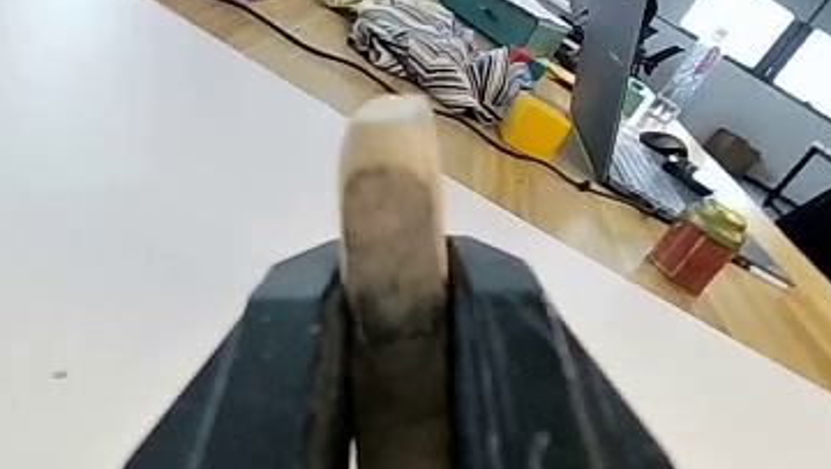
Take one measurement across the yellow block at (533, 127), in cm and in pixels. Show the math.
Real size ~ 5.8 cm
Edge pixels: (508, 115), (562, 142)
Size in the image = sqrt((562 - 508)**2 + (142 - 115)**2) = 60 px
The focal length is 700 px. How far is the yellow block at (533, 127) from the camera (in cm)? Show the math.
Distance from the camera = focal length * real size / size in the image = 700 * 5.8 / 60 = 67.7 cm
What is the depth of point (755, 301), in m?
0.635
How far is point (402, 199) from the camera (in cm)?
7.6
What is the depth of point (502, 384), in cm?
6.4
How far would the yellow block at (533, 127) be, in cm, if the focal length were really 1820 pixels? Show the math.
Distance from the camera = focal length * real size / size in the image = 1820 * 5.8 / 60 = 175.9 cm
